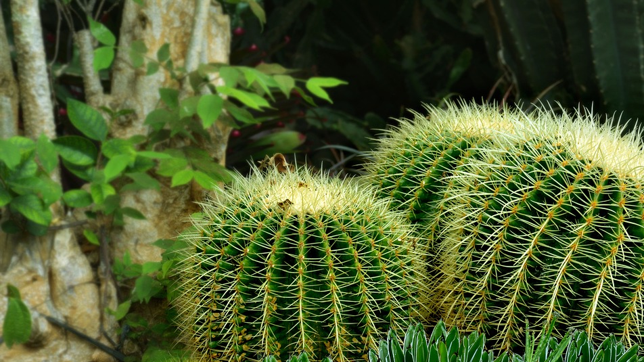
How far is the spiny cactus cluster near column 557, row 227 from me, looking through this camera? Give it in m. Answer: ~1.81 metres
How far is the cactus crown near column 295, row 270 located from the spiny cactus cluster near column 557, row 227? Give it in m. Answer: ~0.45 metres
Estimate the distance from the camera to the cactus crown near column 295, row 270. Give it in m. Answer: ~1.81 metres
i need the depth for point column 525, row 174
Give it in m. Answer: ~1.84 metres
What is the Euclidean distance between point column 316, row 197 and point column 389, row 326? Give it in m. Answer: ~0.26 metres
What distance separates point column 316, row 197 from the camera? Give it in m. Answer: ~1.85 metres
How far into the scene is point column 389, row 326, counting from the camera? Give it in m. Answer: ~1.89 metres
